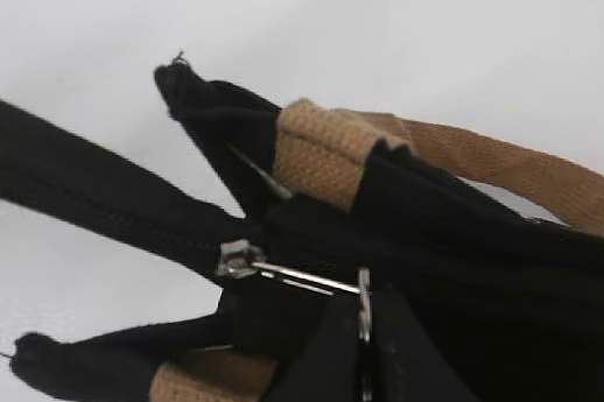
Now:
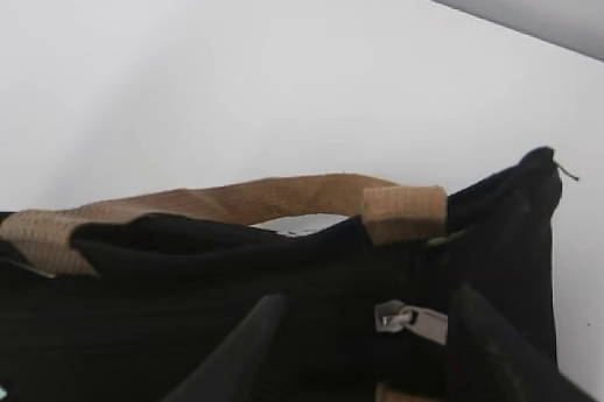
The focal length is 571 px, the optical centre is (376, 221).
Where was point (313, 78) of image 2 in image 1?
[517, 40]
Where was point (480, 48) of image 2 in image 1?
out of view
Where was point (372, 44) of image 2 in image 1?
[591, 23]
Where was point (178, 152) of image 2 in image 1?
[359, 75]
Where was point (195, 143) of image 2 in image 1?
[378, 72]
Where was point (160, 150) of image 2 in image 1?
[341, 68]
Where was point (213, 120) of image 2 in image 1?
[402, 53]
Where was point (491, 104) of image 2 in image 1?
out of view
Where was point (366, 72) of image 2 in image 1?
[578, 51]
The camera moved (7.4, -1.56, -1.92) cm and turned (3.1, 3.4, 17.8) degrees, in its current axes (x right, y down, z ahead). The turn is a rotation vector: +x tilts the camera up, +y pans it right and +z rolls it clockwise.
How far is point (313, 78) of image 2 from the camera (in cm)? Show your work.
Same point in image 1: (517, 40)
Lens distortion: small
Without the rotation = (517, 40) rotated by (-3.1, -3.4, -17.8) degrees = (425, 46)
Disparity in x = 425 − 313 = 112 px
Pixels from centre = 425 − 376 = 49 px
Depth = (focal length × move right − pixels from centre × move ahead) ÷ disparity = (571 × 7.4 − 49 × (-1.92)) ÷ 112 = (4225.4 − (-94.08)) ÷ 112 = 4319.48 ÷ 112 = 38.6 cm
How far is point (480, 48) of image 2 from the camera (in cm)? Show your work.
Same point in image 1: out of view, so can't triangulate
Depth by eye ≈ 37.9 cm
